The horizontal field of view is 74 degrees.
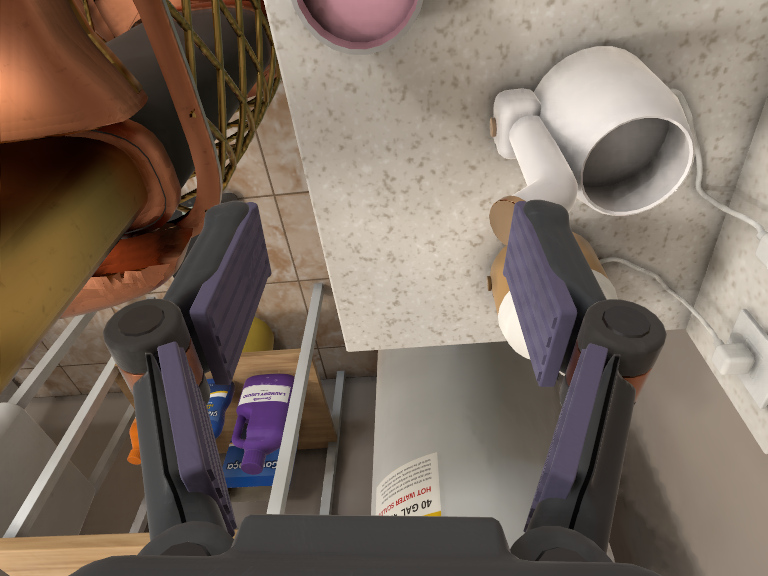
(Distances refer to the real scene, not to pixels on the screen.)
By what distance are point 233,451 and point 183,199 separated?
3.459 feet

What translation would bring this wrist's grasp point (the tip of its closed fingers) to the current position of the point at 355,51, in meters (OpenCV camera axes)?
(-0.023, -0.181, 0.268)

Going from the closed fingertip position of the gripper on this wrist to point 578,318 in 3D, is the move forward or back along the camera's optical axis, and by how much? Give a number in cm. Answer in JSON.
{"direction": "back", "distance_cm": 2.8}

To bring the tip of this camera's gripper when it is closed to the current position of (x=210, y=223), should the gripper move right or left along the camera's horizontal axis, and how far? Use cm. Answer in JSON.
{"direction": "left", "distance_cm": 4.4}

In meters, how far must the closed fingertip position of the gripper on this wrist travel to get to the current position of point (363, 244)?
0.47

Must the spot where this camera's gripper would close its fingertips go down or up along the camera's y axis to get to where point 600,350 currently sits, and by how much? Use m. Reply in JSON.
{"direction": "down", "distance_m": 0.020}

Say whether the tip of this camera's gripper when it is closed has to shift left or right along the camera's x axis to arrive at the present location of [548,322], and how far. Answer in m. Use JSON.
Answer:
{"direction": "right", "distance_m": 0.035}

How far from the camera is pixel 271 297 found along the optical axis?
1.74 metres

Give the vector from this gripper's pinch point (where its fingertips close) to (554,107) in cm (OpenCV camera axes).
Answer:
(14.4, -14.5, 29.3)

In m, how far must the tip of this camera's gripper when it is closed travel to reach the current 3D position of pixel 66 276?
0.38

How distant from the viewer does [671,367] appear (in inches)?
37.11

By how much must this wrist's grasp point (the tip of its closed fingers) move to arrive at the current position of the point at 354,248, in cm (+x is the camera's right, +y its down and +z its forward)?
(-3.6, -3.9, 47.1)

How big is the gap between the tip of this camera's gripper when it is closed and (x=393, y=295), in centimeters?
51.6

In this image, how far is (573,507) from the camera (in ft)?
0.25

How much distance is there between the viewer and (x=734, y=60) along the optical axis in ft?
1.53

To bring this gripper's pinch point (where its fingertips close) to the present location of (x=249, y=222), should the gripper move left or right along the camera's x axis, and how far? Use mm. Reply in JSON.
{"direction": "left", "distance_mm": 35}

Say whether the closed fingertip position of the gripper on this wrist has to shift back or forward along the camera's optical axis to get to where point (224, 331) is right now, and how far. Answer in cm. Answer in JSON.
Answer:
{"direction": "back", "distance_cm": 2.4}

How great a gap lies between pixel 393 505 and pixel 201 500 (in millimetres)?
1037

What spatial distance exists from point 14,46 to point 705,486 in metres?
1.08

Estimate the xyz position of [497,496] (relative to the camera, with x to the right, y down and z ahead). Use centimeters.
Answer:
(21.1, 38.8, 94.0)
